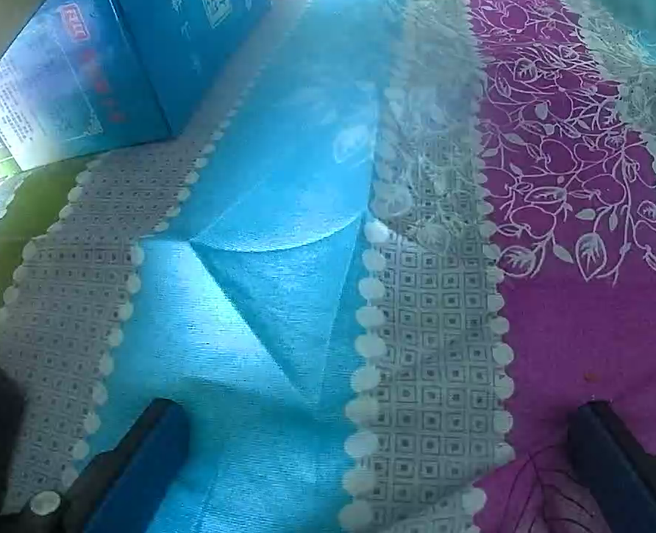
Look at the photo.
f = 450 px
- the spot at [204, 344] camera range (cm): 11
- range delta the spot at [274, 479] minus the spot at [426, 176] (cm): -5
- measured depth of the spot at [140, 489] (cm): 8
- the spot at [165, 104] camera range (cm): 17
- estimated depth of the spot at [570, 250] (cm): 12
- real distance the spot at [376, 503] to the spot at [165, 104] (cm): 17
